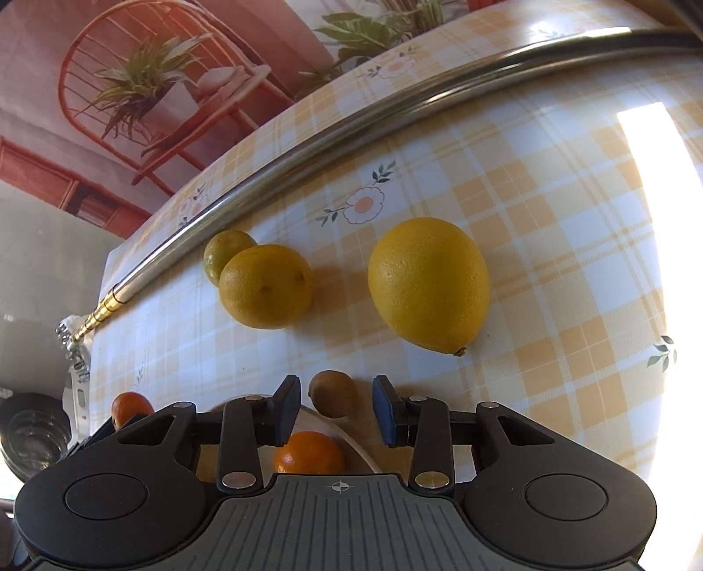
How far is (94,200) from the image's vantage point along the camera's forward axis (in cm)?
70.1

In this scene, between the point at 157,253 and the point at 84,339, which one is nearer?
the point at 157,253

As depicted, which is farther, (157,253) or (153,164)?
(153,164)

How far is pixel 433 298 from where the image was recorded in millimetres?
124

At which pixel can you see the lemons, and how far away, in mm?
(429, 283), 124 mm

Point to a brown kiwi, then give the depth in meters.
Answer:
(333, 393), 0.168 meters

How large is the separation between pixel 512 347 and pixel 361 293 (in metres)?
0.094

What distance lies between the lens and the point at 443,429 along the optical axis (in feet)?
0.247

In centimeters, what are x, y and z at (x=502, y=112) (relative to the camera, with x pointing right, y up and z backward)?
(11.4, 13.3, -17.5)

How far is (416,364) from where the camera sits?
16.8cm

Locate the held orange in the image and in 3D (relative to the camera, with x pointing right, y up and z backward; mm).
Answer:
(129, 406), at (-138, -67, -180)

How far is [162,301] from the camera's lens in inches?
12.92

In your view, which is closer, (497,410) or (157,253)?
(497,410)

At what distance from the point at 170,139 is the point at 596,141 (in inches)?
30.34

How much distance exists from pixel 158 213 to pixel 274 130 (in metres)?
0.235

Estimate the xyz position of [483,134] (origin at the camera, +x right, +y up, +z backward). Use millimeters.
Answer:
(97, 114, -180)

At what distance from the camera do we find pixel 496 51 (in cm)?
19.1

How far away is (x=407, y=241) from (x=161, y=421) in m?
0.111

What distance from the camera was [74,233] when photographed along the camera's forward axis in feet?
3.035

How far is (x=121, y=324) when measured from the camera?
38.4 centimetres
